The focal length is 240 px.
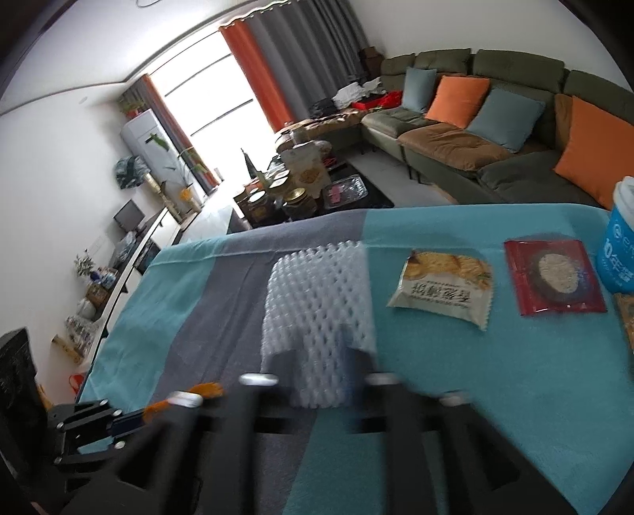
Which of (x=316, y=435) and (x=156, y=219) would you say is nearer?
(x=316, y=435)

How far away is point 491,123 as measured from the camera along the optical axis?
800 mm

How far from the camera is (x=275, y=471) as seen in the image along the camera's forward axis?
0.10 meters

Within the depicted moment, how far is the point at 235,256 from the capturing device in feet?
0.84

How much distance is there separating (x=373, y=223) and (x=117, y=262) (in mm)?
2430

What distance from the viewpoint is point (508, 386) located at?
0.288ft

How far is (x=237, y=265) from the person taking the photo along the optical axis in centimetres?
24.4

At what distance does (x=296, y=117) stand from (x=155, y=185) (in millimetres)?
2068

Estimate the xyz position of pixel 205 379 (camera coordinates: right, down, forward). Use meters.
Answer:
(-0.090, 0.083, 0.164)

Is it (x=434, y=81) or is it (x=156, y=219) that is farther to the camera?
(x=156, y=219)

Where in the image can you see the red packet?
[555, 279]

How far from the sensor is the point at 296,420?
0.402 ft

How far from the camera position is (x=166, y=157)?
2414mm

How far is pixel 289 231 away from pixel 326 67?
11.202 feet

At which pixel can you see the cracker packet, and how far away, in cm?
(444, 287), 13.4 cm

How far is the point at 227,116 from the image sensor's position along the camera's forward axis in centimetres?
276.9

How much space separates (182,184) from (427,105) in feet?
9.65

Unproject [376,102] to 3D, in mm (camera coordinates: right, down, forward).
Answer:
(530, -1592, 1805)

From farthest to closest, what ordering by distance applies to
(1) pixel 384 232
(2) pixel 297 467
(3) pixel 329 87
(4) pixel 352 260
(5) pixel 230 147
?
1. (5) pixel 230 147
2. (3) pixel 329 87
3. (1) pixel 384 232
4. (4) pixel 352 260
5. (2) pixel 297 467
